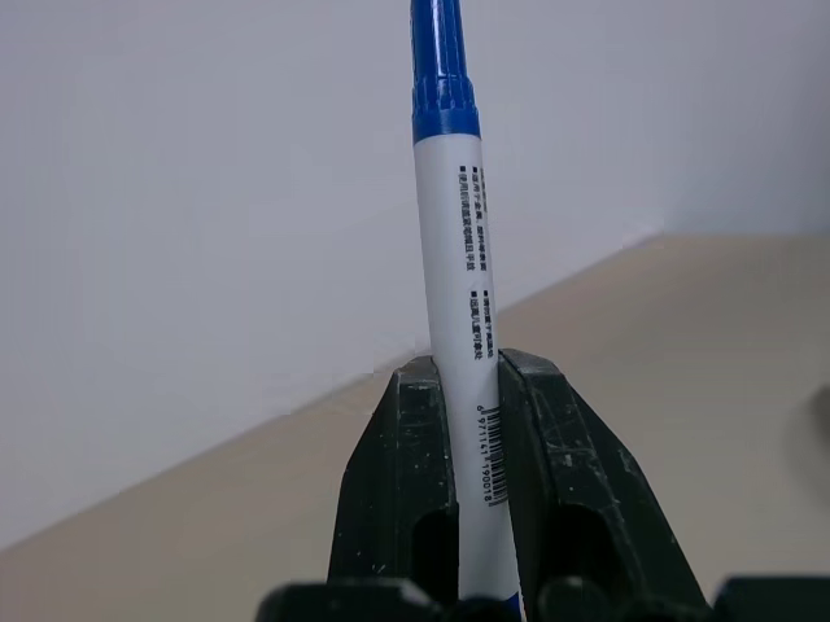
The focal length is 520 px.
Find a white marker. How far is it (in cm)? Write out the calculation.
Location: (445, 115)
Endpoints: (428, 307), (493, 301)
Size in the image = √((493 − 428)² + (307 − 301)²) = 65 px
Real size ≈ 1.1 cm
Depth = focal length × real size ÷ size in the image = 520 × 1.1 ÷ 65 = 8.8 cm
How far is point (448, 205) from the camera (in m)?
0.088
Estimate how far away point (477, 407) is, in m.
0.088
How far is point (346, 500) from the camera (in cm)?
6.4
